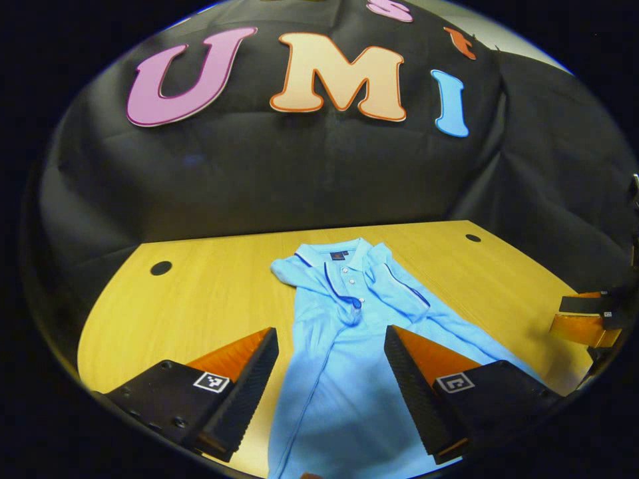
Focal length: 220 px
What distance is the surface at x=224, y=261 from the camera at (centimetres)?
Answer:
39 cm
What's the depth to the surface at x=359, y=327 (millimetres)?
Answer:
252 mm
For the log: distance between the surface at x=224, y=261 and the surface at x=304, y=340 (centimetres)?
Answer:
25 cm
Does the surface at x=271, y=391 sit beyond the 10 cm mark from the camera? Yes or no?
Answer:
yes
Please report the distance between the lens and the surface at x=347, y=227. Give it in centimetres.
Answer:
55 cm
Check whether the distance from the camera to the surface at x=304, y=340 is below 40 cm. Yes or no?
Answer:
yes
